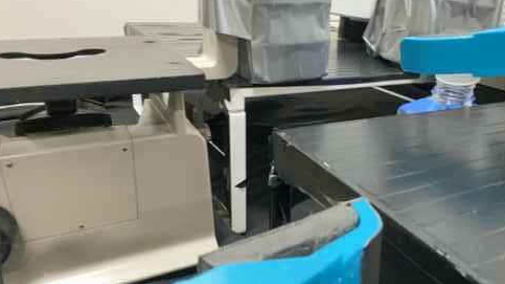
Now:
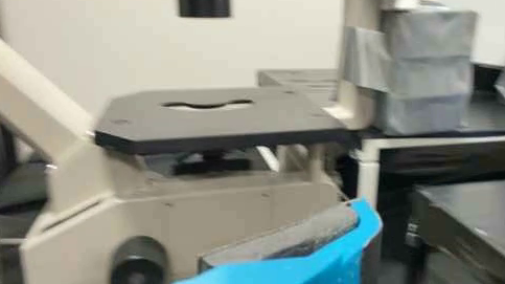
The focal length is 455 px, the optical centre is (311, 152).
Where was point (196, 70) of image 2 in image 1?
[52, 25]
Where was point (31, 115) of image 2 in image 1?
out of view
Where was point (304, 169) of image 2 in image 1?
[168, 121]
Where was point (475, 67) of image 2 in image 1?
[344, 20]
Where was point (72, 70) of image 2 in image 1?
out of view
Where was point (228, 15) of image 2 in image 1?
out of view
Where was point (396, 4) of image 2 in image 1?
out of view
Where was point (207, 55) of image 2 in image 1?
[64, 7]
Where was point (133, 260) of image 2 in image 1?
out of view
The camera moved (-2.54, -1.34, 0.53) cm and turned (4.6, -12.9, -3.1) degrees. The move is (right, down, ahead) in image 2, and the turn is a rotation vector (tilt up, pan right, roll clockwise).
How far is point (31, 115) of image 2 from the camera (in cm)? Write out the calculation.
In image 1: out of view, so can't triangulate
Depth by eye ≈ 35.8 cm
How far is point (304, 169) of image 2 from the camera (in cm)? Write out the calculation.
In image 1: (168, 121)
Lens distortion: small
Corrected for the turn = (168, 121) rotated by (-4.6, 12.9, 3.1) degrees = (276, 154)
Parallax in x = 276 - 304 = -28 px
Pixels from centre = 276 - 311 = -35 px
Depth = (focal length * move right - pixels from centre * move ahead) / parallax = (455 * (-2.54) - (-35) * 0.53) / (-28) = (-1155.7 - (-18.55)) / (-28) = -1137.15 / (-28) = 40.6 cm
